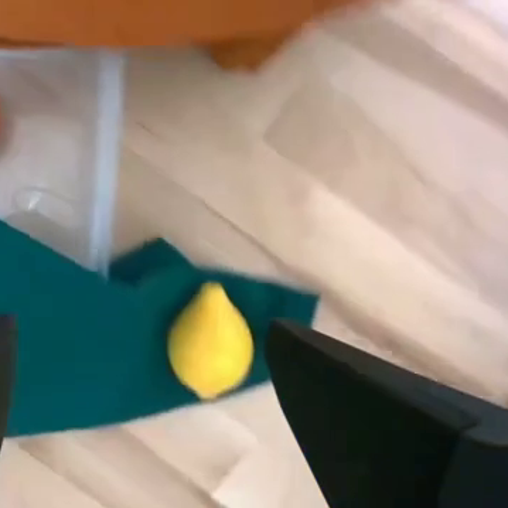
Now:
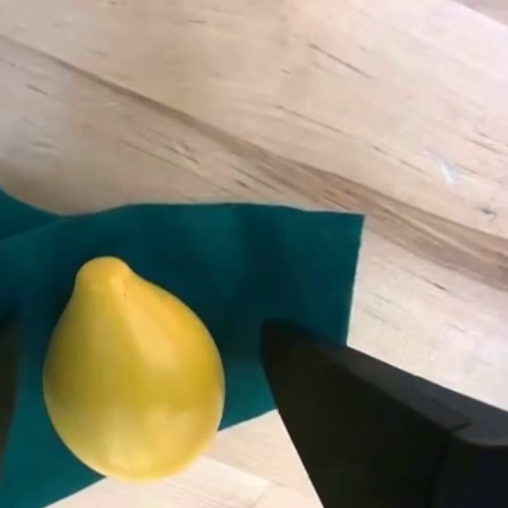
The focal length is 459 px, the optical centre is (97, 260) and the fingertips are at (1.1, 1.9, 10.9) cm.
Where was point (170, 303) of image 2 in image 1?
[237, 313]
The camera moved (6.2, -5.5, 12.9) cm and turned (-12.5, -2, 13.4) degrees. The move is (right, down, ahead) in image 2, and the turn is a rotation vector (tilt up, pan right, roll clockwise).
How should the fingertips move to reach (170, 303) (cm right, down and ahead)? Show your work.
Same point in image 1: (237, 313)
Lens distortion: small
With the camera's turn undone = (237, 313) rotated by (12.5, 2, -13.4) degrees = (252, 177)
Disparity in y = 177 - 303 = -126 px
Pixels from centre = 177 - 260 = -83 px
Depth = (focal length * move down - pixels from centre * move ahead) / disparity = (459 * (-5.5) - (-83) * 12.9) / (-126) = (-2524.5 - (-1070.7)) / (-126) = -1453.8 / (-126) = 11.5 cm
Right of the camera = (x - centre x) * depth / focal length = (170 - 97) * 11.5 / 459 = 1.8 cm
Down from the camera = (y - centre y) * depth / focal length = (303 - 260) * 11.5 / 459 = 1.1 cm
Offset = (right, down, depth) - fingertips = (1.8, 1.1, 11.5) - (1.1, 1.9, 10.9) = (0.7, -0.8, 0.6) cm
Between the fingers? maybe
